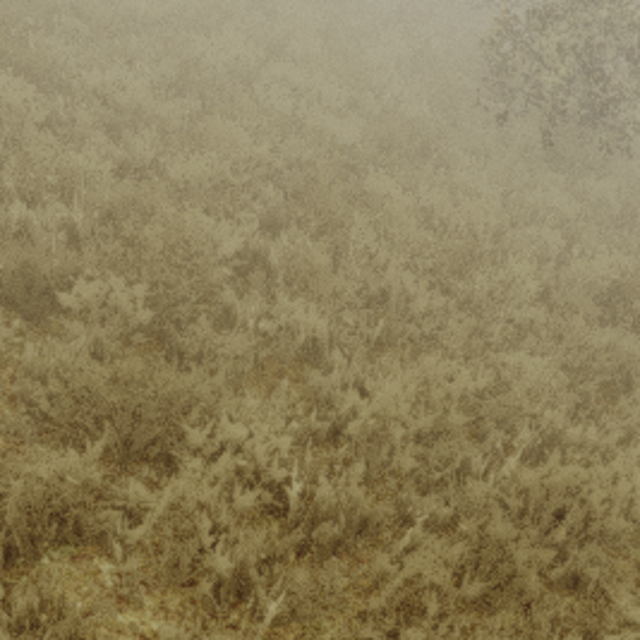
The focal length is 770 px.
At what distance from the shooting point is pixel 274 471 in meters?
3.96

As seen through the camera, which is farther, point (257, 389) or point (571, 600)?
point (257, 389)

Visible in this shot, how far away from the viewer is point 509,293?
6524 mm

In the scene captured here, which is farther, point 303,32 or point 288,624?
point 303,32

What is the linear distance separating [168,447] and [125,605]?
94cm

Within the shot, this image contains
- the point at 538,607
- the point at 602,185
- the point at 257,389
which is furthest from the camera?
the point at 602,185

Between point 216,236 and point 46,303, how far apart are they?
4.26ft

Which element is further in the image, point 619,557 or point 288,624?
point 619,557

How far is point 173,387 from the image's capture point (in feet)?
13.8

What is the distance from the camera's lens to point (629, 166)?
10.3 metres

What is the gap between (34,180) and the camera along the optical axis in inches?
249

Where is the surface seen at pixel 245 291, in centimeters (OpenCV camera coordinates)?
(-52, -16, 595)

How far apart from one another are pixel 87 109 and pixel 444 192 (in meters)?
3.19

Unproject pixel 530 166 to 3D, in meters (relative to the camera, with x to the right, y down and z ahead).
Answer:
(2.67, -1.83, 9.83)

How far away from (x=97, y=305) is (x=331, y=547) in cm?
209

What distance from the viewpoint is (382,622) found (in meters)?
3.30

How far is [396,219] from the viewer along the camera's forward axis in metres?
6.54

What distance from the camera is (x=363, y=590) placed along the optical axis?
12.8ft

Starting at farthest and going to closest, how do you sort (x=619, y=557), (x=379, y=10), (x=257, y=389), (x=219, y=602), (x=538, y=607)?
(x=379, y=10) → (x=257, y=389) → (x=619, y=557) → (x=538, y=607) → (x=219, y=602)

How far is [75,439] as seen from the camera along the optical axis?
14.1 ft

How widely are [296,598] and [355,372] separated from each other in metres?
1.82

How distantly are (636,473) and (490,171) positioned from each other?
17.5 feet

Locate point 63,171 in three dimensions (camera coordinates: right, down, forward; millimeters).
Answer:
(-1872, -1028, 6395)
